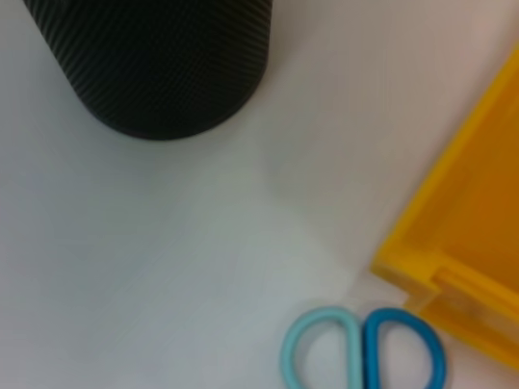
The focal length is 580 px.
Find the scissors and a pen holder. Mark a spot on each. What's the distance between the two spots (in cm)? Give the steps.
Scissors: at (364, 373), depth ~ 18.7 cm
Pen holder: at (152, 56), depth ~ 17.1 cm
Offset across the image ~ 11.7 cm
Depth offset = 18.7 - 17.1 = 1.6 cm
Straight-line distance = sqrt(offset across the image**2 + depth offset**2) = sqrt(11.7**2 + 1.6**2) = 11.8 cm
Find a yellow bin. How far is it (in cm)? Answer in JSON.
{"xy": [471, 248], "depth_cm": 19.4}
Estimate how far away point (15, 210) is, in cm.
21.1
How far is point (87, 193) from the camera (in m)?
0.212
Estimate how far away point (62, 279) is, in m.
0.203
